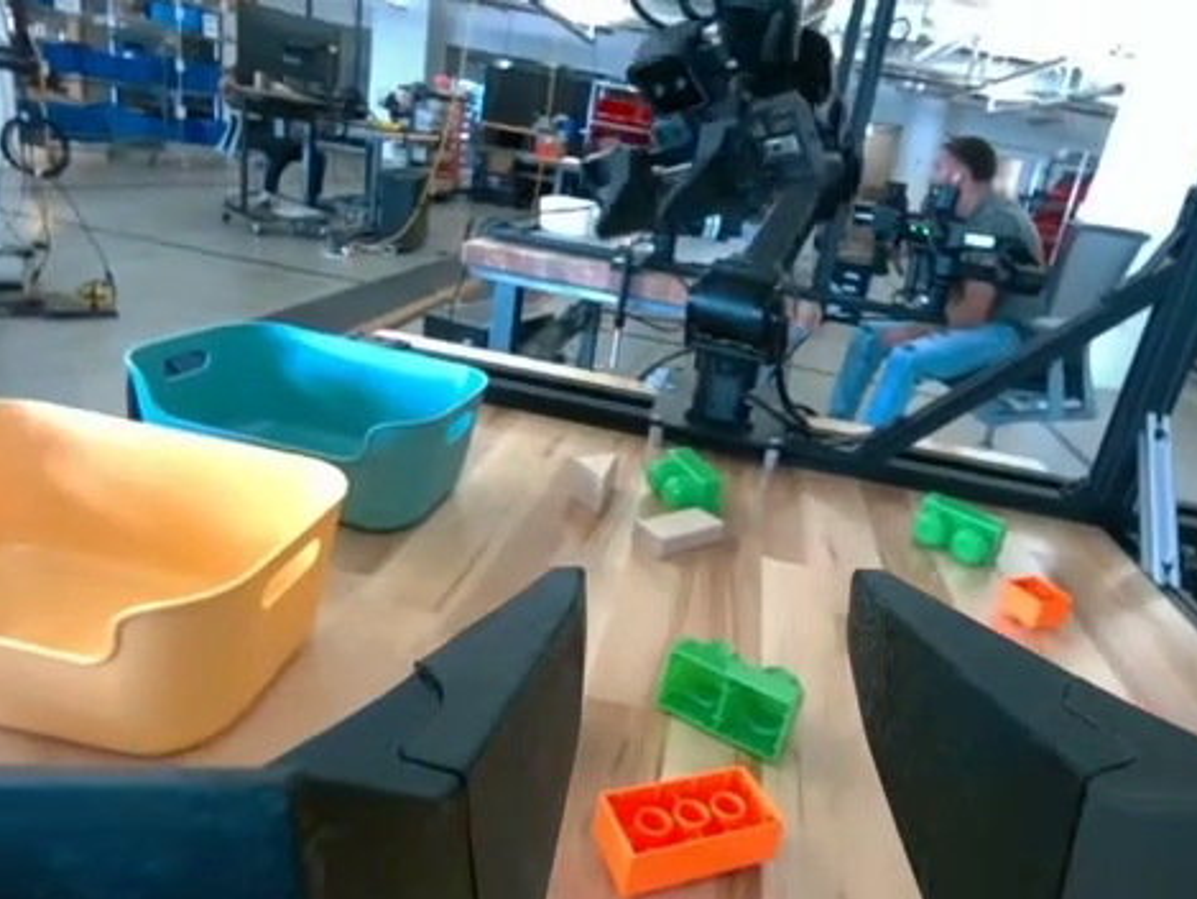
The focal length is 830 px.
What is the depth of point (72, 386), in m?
2.667
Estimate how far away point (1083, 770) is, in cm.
6.0
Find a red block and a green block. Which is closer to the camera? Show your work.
Red block: pixel (690, 818), depth ≈ 31.5 cm
Green block: pixel (728, 690), depth ≈ 38.2 cm
Compare the depths: 31.5 < 38.2
Closer to the camera: red block
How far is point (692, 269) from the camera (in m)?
1.807
